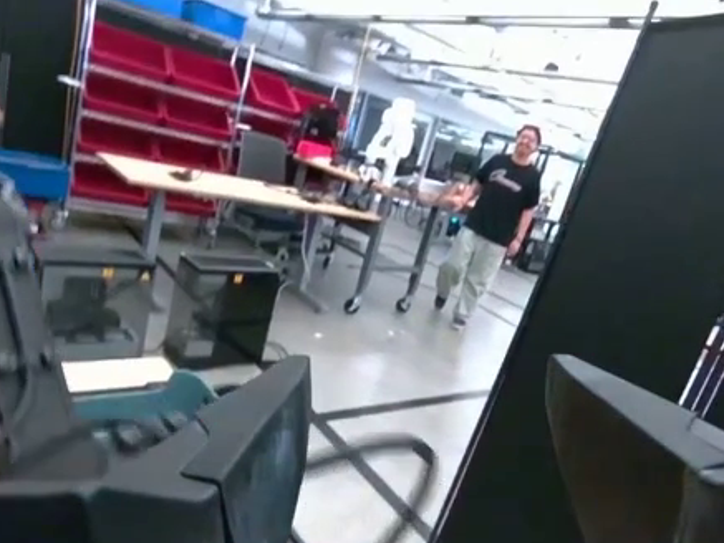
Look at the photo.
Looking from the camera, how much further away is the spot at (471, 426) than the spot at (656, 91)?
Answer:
1.5 metres
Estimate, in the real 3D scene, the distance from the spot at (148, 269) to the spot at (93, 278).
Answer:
0.2 metres
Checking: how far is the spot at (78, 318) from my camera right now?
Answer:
2.2 metres
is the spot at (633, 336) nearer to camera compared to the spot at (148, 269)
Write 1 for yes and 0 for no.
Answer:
1
